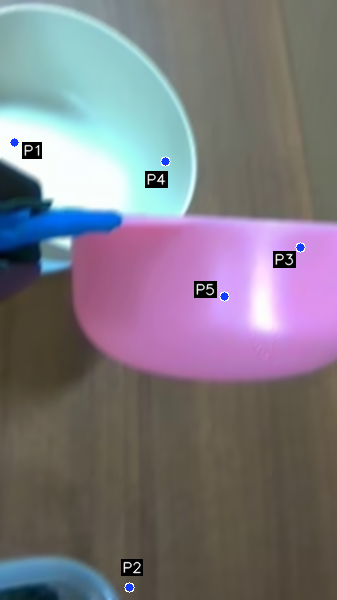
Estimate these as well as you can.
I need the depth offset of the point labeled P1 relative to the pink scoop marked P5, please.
0.309 m
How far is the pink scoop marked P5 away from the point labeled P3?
0.017 m
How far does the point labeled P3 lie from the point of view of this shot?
0.111 m
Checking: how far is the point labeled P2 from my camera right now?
0.427 m
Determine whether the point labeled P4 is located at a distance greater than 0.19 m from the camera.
yes
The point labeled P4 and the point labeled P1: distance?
0.103 m
